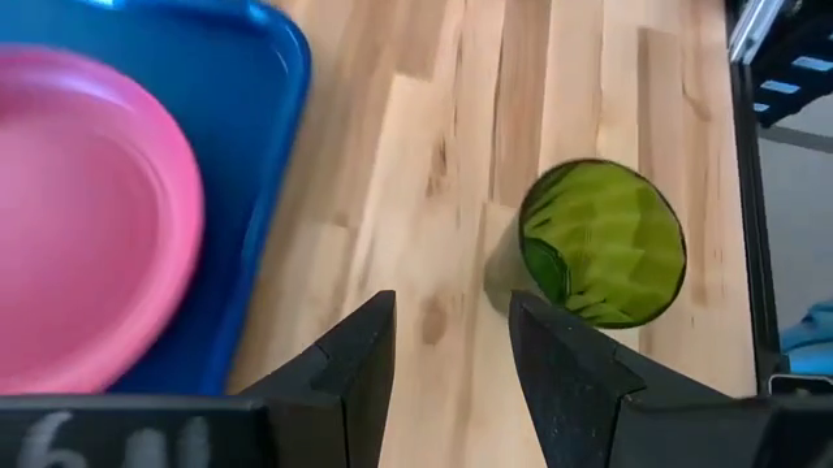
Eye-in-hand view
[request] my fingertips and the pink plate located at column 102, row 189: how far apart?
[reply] 29.9 cm
